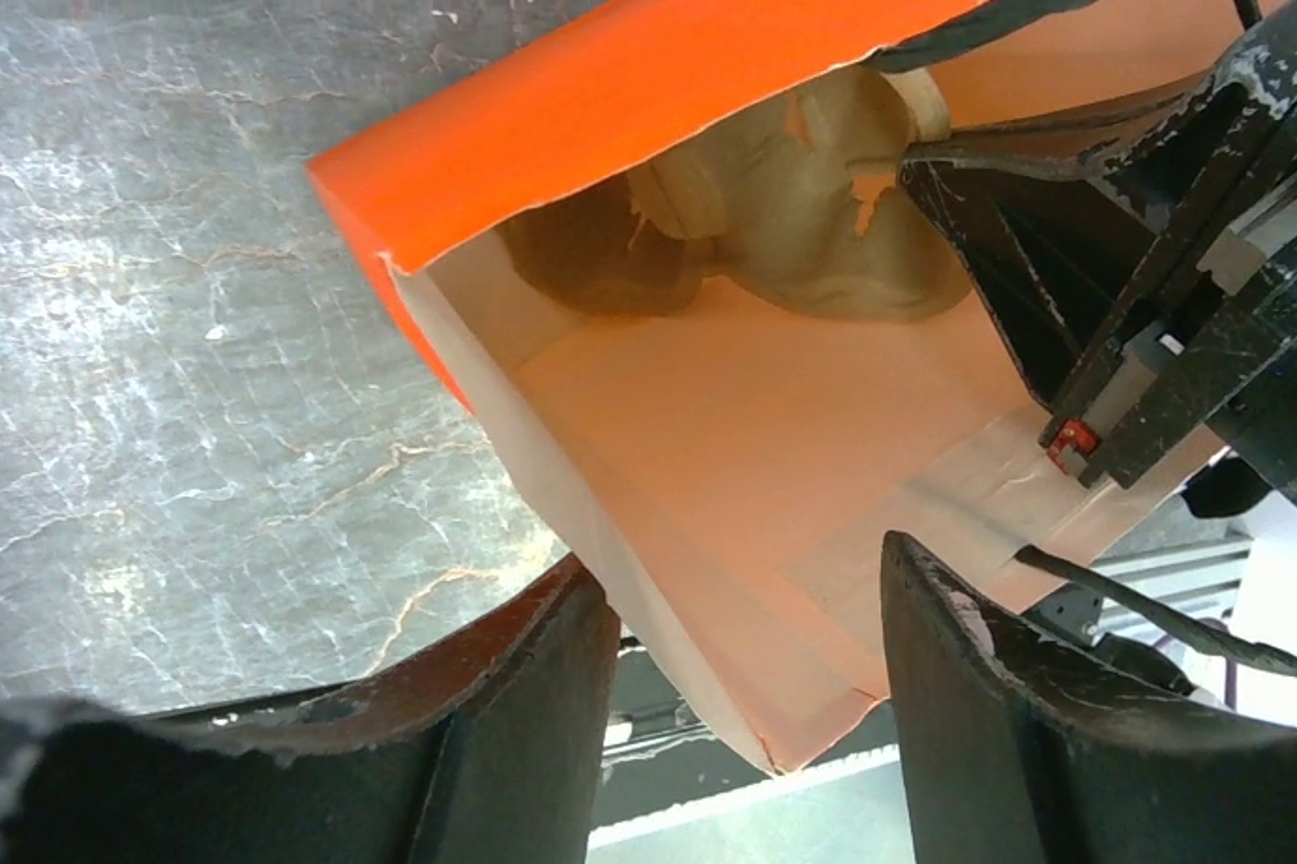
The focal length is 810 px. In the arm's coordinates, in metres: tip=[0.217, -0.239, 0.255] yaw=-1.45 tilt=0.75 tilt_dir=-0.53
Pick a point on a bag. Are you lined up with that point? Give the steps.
Bag: at (666, 280)
Spot straight below the gripper: (478, 348)
Gap right in the image: about 0.060 m
Gap up in the image: about 0.032 m
Image right, in the arm's axes = (cos(yaw), sin(yaw)) = (cos(-1.45), sin(-1.45)) = (0.121, -0.993)
Image up, in the arm's axes = (-sin(yaw), cos(yaw)) = (0.993, 0.121)
Move = gap right * image right + gap up * image up = 0.060 * (0.121, -0.993) + 0.032 * (0.993, 0.121) = (0.039, -0.056) m
New position = tip + move = (0.217, -0.239) + (0.039, -0.056) = (0.256, -0.295) m
Length of the move = sqrt(0.039^2 + (-0.056)^2) = 0.068 m
Lined up (within 0.02 m)? 0.068 >= 0.02, so no
